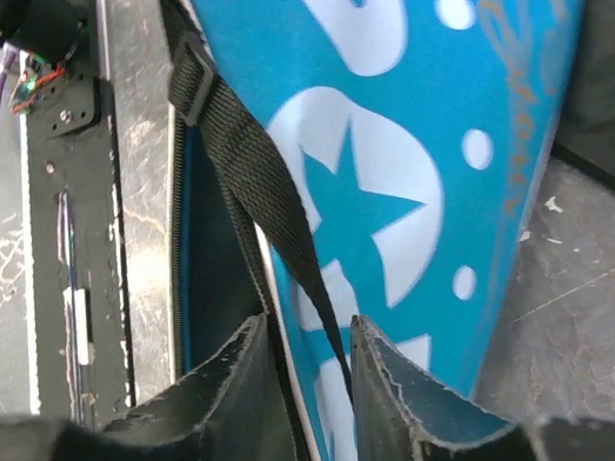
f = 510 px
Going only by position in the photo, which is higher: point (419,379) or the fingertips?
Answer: the fingertips
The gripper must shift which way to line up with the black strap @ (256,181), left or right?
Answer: left
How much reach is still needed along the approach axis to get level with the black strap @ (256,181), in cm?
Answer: 2.3 centimeters
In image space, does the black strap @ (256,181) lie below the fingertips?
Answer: no
